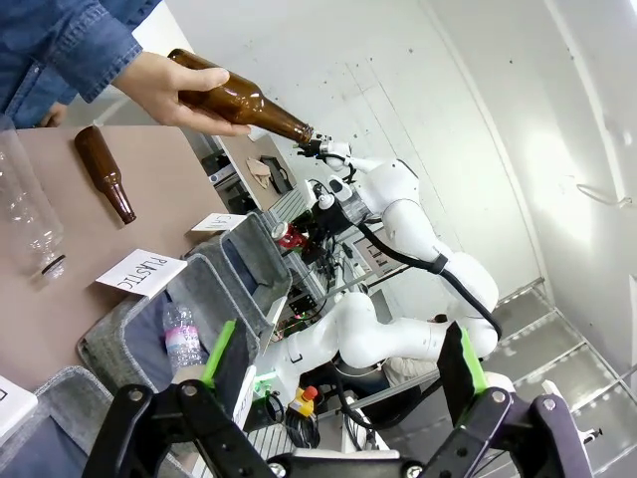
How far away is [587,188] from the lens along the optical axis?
2.018m

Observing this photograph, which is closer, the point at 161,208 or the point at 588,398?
the point at 161,208

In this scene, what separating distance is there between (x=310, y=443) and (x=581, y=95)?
2.358 m

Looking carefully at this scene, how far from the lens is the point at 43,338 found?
0.368 meters

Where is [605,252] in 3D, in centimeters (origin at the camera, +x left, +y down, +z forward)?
(-224.0, 4.3, 209.0)

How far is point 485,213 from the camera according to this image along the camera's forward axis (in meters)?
3.323

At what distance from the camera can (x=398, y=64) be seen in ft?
9.679

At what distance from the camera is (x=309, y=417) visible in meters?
1.120

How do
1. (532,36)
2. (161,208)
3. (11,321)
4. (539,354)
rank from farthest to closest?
1. (539,354)
2. (532,36)
3. (161,208)
4. (11,321)

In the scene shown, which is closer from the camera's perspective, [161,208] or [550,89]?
[161,208]

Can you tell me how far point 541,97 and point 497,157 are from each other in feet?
3.618

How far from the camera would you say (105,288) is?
20.11 inches

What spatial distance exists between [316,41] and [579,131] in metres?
2.334

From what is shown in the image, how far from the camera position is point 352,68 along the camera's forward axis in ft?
9.862

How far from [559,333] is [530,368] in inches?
20.98

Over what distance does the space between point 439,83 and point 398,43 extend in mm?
526

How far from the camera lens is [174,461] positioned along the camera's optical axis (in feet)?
1.128

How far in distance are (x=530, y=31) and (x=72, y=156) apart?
2.546m

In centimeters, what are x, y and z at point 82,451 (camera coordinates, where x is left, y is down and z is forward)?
(28.1, 25.2, 32.9)

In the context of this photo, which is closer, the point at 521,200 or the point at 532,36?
the point at 532,36

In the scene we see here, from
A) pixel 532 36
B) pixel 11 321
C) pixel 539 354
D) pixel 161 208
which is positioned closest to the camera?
pixel 11 321

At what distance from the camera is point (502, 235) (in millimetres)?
3375

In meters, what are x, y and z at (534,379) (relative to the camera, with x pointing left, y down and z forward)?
(-2.087, 1.237, 2.749)
